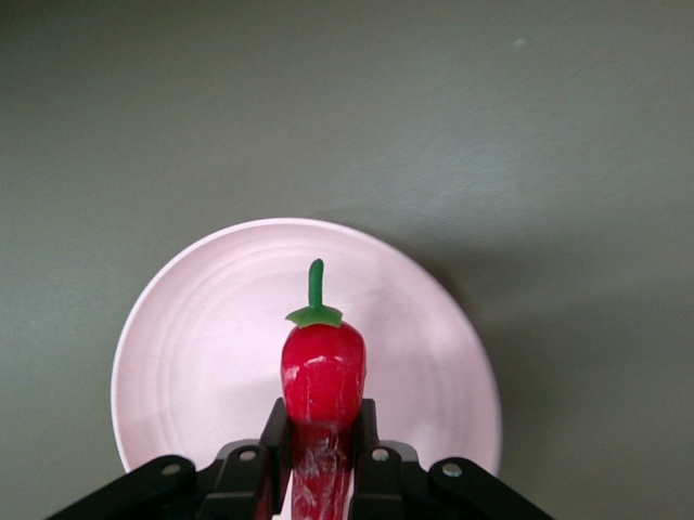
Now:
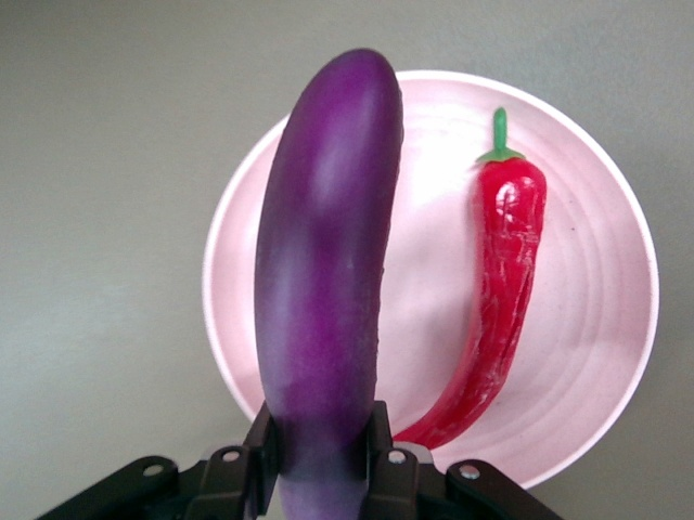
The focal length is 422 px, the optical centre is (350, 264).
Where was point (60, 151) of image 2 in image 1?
[9, 216]
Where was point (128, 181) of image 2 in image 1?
[67, 254]
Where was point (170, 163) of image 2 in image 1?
[107, 245]
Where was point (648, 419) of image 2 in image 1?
out of view
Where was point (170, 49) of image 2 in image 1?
[123, 147]
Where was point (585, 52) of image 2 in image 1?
[473, 218]
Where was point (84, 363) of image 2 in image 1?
out of view
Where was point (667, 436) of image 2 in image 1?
out of view
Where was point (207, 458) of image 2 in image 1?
on the gripper
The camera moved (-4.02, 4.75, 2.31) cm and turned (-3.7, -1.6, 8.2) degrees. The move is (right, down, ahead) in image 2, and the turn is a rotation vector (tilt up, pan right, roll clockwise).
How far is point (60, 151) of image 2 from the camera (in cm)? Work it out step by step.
Match in image 1: (9, 216)
Lens distortion: small
Without the rotation = (9, 216) rotated by (3.7, 1.6, -8.2) degrees = (21, 237)
Shift in y = 237 - 151 = 86 px
Pixels from centre = 237 - 264 = -27 px
Depth = (focal length * move down - pixels from centre * move ahead) / shift = (422 * 4.75 - (-27) * 2.31) / 86 = (2004.5 - (-62.37)) / 86 = 2066.87 / 86 = 24.0 cm
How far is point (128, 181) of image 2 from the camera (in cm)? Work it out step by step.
Match in image 1: (67, 254)
Lens distortion: small
Without the rotation = (67, 254) rotated by (3.7, 1.6, -8.2) degrees = (83, 266)
Shift in y = 266 - 181 = 85 px
Pixels from centre = 266 - 264 = 2 px
Depth = (focal length * move down - pixels from centre * move ahead) / shift = (422 * 4.75 - 2 * 2.31) / 85 = (2004.5 - 4.62) / 85 = 1999.88 / 85 = 23.5 cm
